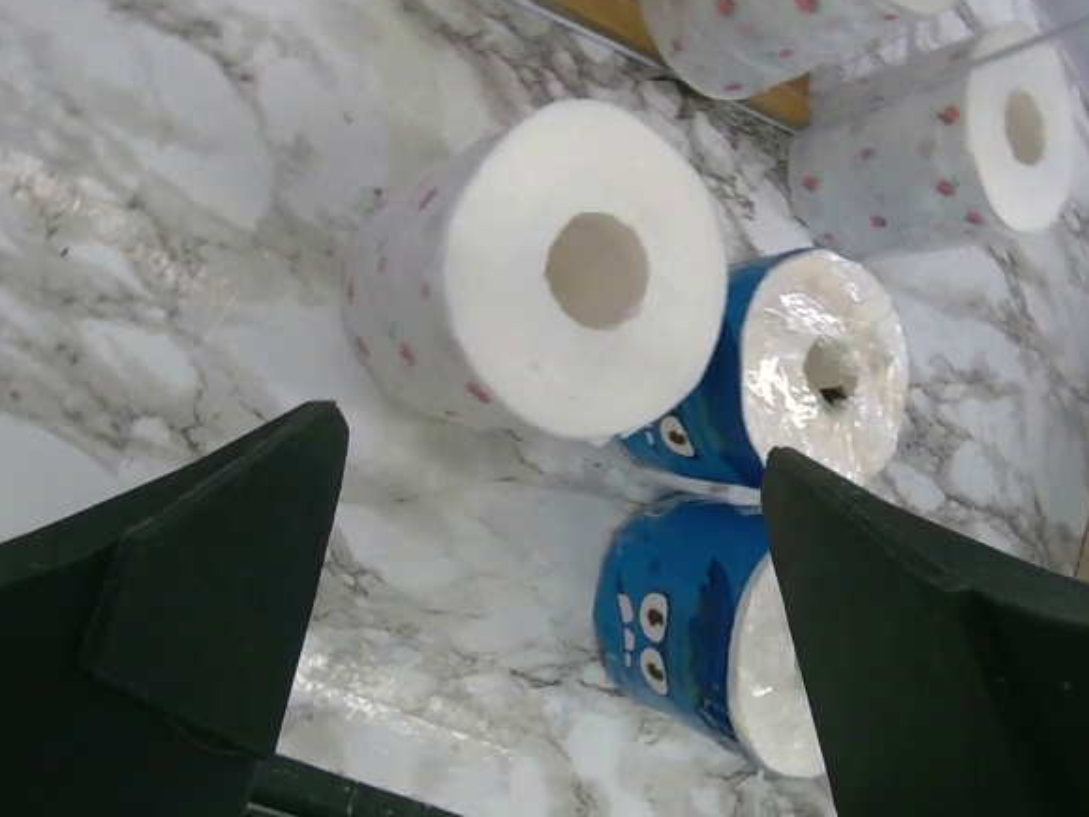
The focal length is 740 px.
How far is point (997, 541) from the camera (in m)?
0.58
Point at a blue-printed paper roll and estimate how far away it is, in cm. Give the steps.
Location: (808, 365)
Opposite edges: (733, 483), (869, 274)
Apparent span = √((869 − 733)² + (483 − 274)²) = 249 px
True span ≈ 11.2 cm
Distance from the camera = focal length × true span / apparent span = 740 × 11.2 / 249 = 33.3 cm
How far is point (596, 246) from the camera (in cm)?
24.5
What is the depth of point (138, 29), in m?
0.27
